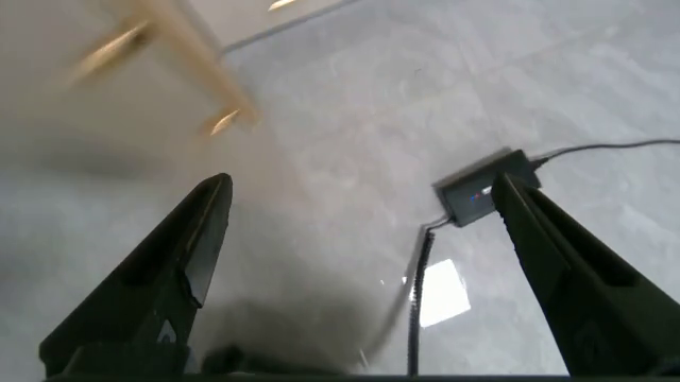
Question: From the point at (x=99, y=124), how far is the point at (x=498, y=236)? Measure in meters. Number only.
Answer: 0.935

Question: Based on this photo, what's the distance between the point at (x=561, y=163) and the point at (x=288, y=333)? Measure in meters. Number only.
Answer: 0.729

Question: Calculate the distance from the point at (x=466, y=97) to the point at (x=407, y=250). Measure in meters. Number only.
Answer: 0.388

